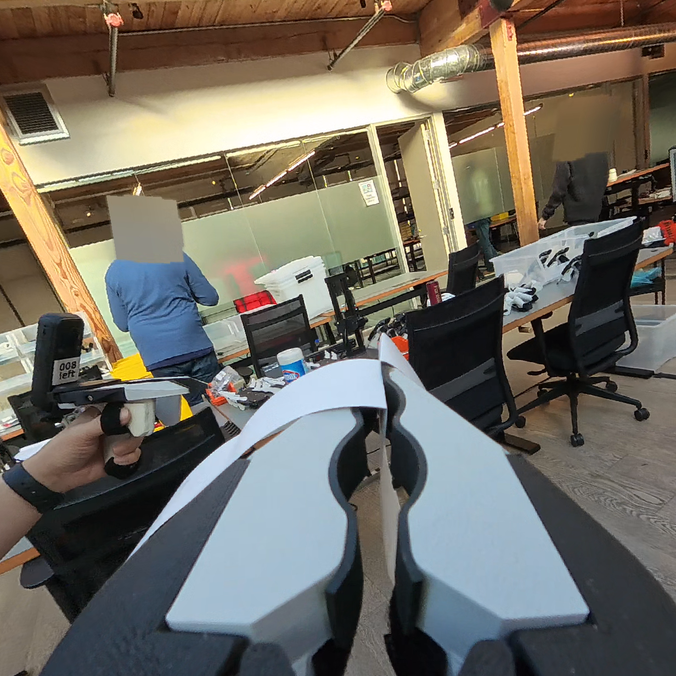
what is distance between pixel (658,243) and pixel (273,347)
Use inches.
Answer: roughly 104 in
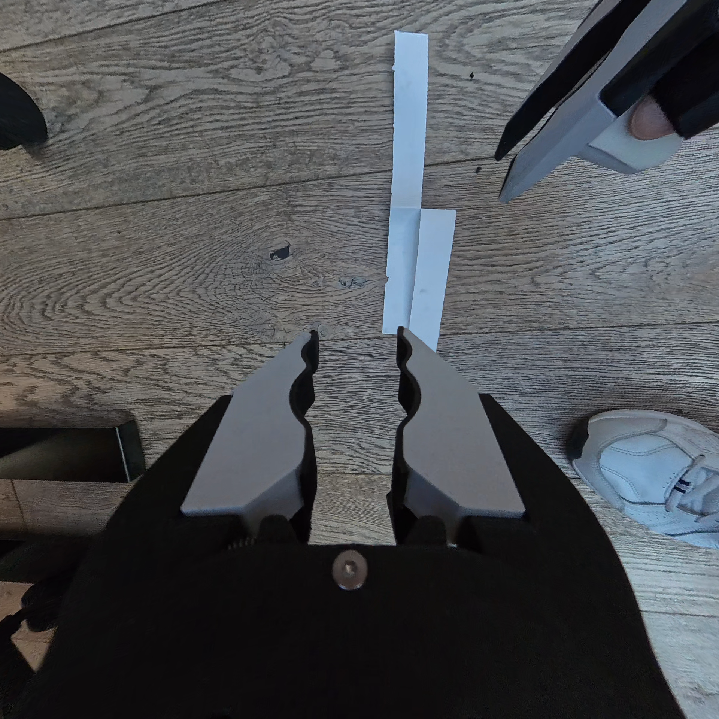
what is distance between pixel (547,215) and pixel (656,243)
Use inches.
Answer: roughly 4 in
